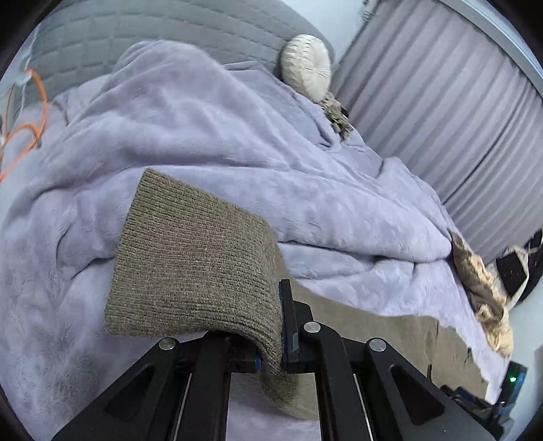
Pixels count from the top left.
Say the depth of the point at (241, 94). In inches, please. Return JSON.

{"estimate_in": 11.8}

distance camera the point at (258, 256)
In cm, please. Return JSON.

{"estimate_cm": 9.8}

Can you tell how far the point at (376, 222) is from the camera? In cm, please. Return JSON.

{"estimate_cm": 27.1}

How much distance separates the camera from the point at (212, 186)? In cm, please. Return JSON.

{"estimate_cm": 17.2}

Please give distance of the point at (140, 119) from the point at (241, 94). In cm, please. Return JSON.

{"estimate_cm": 18.7}

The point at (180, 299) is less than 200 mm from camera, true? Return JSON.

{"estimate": true}

